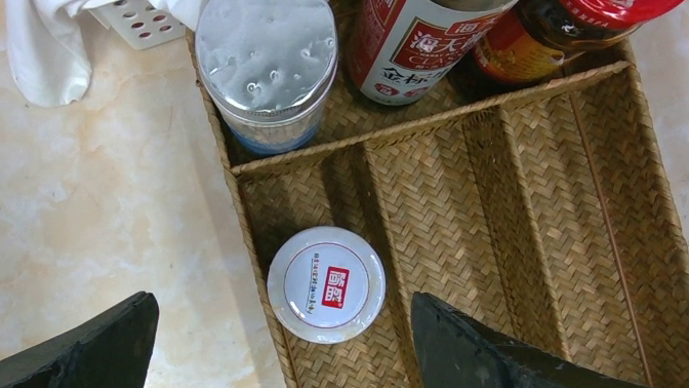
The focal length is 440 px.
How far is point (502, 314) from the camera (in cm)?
32.5
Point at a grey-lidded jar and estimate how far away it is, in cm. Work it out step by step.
Pixel: (267, 45)
Endpoints: (201, 77), (333, 77)
Size in pixels = 333 - 201 = 132 px
Real size ~ 5.2 cm
Depth = focal length * real size / size in pixels = 440 * 5.2 / 132 = 17.3 cm
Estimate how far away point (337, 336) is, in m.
0.231
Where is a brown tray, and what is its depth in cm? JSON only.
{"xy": [502, 192], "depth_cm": 29.0}
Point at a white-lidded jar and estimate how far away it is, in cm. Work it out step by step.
Pixel: (327, 279)
Endpoints: (268, 285), (384, 285)
Size in pixels = 384 - 268 = 116 px
Real size ~ 6.1 cm
Depth = focal length * real size / size in pixels = 440 * 6.1 / 116 = 23.1 cm
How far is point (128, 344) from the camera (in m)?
0.122
